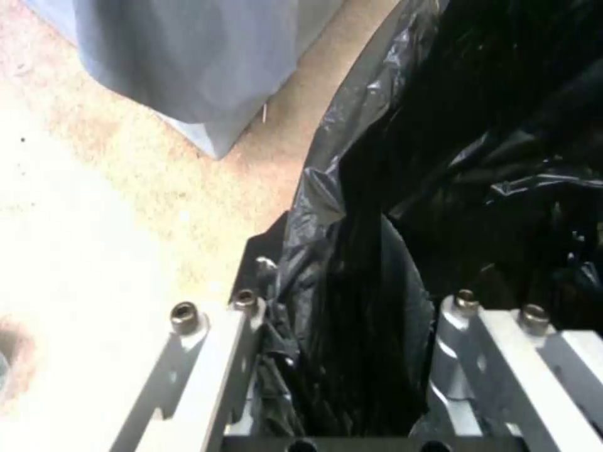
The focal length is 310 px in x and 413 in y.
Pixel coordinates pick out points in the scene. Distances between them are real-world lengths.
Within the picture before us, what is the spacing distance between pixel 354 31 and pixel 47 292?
0.48m

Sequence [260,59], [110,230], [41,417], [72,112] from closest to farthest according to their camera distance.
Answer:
[260,59] → [41,417] → [110,230] → [72,112]

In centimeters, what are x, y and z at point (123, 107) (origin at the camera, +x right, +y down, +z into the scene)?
(-26.3, -14.0, 45.7)

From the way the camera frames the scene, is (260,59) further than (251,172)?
No

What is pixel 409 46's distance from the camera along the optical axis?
111 mm

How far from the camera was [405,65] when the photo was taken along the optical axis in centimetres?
11.1

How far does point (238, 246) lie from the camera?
13.95 inches

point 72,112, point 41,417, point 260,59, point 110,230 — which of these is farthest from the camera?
point 72,112

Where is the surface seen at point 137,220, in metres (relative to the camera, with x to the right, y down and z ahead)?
(-0.201, -0.010, 0.381)

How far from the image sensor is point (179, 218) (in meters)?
0.38

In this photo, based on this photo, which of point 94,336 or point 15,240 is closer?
point 94,336

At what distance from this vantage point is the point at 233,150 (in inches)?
15.92

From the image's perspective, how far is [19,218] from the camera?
40.5cm

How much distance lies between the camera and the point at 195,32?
0.713 feet

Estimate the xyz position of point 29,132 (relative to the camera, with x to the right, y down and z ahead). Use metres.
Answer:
(-0.407, -0.113, 0.462)

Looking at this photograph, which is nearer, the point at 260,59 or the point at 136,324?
the point at 260,59

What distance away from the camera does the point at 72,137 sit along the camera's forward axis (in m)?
0.45

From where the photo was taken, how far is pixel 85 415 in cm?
30.5

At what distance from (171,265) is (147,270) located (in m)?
0.03

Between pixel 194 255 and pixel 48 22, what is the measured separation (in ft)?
1.56

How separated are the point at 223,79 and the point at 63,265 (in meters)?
0.29

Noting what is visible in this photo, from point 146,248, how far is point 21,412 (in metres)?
0.17

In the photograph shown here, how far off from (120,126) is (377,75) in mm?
445
